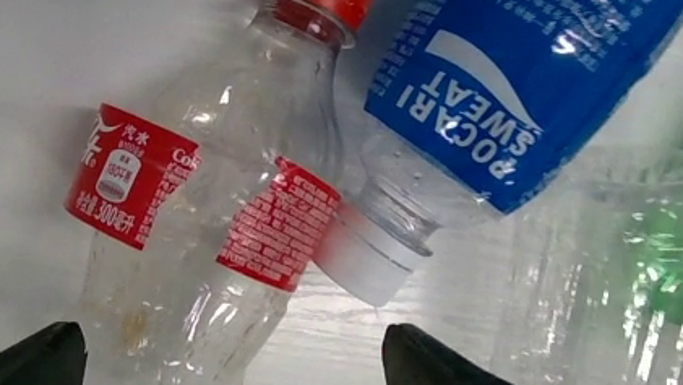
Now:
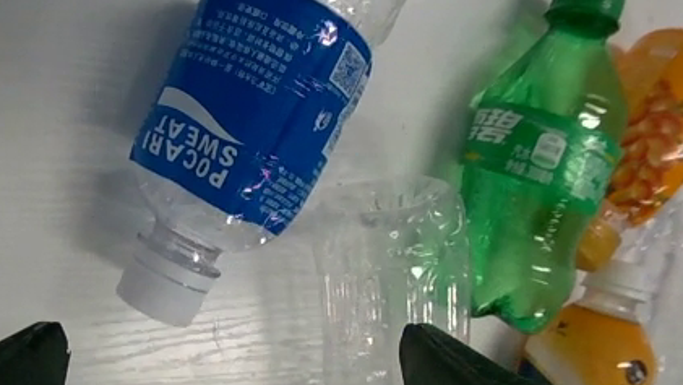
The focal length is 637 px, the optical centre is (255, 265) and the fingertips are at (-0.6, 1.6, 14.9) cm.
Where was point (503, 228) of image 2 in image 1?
out of view
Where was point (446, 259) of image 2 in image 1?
out of view
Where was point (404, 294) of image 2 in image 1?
[626, 294]
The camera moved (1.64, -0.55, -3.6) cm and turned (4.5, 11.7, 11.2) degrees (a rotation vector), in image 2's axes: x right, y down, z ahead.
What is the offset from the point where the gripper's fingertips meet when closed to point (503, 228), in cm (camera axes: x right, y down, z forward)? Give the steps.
Same point in image 1: out of view, so can't triangulate
Depth by eye: about 27.7 cm
Right of the camera = (x - centre x) * depth / focal length = (503 - 255) * 27.7 / 637 = 10.8 cm
Down from the camera = (y - centre y) * depth / focal length = (228 - 265) * 27.7 / 637 = -1.6 cm
From the fingertips = (right, down, depth) - fingertips = (10.8, -1.6, 27.7) - (-0.6, 1.6, 14.9) = (11.4, -3.2, 12.8) cm
If I closed now, would that point be between the fingertips? no
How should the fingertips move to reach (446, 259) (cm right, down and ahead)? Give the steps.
Same point in image 1: out of view, so can't triangulate
Depth by eye: about 26.0 cm
Right of the camera = (x - centre x) * depth / focal length = (446 - 255) * 26.0 / 637 = 7.8 cm
Down from the camera = (y - centre y) * depth / focal length = (259 - 265) * 26.0 / 637 = -0.2 cm
From the fingertips = (right, down, depth) - fingertips = (7.8, -0.2, 26.0) - (-0.6, 1.6, 14.9) = (8.4, -1.8, 11.1) cm
If I closed now, would that point be between the fingertips? no
